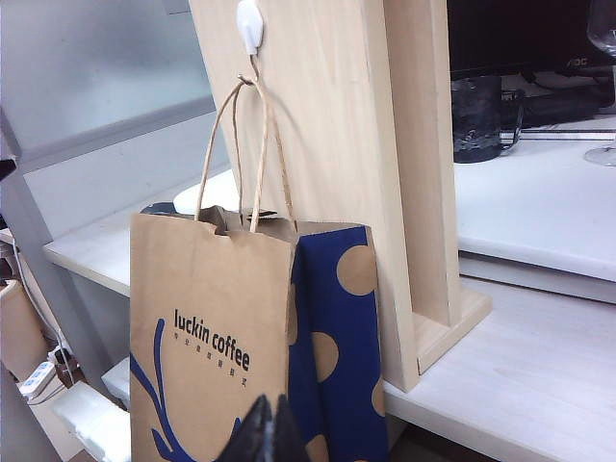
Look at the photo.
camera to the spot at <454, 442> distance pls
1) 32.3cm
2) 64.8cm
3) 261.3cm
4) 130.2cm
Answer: 1) 32.3cm
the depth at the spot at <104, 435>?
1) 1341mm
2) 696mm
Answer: 2) 696mm
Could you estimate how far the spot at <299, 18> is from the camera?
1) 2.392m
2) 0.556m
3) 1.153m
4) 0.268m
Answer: 4) 0.268m
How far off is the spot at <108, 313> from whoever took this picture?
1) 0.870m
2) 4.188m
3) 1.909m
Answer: 1) 0.870m
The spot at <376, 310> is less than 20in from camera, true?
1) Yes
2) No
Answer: 1) Yes
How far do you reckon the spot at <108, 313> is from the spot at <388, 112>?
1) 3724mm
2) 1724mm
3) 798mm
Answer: 3) 798mm
